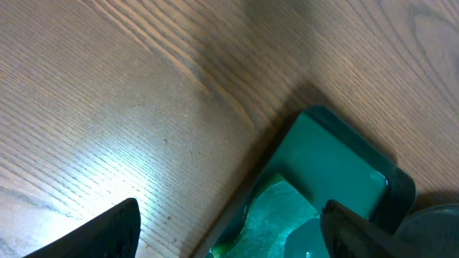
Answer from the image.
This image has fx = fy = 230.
What is the distance that the fingertips are from the sponge seen at (281, 210)?
Answer:
About 17.8 cm.
